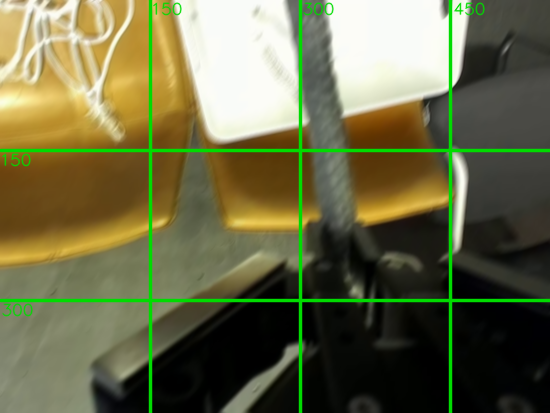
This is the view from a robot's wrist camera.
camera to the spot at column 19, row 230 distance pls 23 inches
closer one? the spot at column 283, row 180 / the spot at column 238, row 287 the spot at column 238, row 287
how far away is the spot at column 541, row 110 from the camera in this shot 47 inches
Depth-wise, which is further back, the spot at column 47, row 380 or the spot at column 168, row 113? the spot at column 168, row 113
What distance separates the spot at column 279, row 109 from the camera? 27 inches
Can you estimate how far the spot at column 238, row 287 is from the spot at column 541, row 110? 53 inches
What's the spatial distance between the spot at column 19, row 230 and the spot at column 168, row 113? 12 inches
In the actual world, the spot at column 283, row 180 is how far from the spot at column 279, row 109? 5 inches
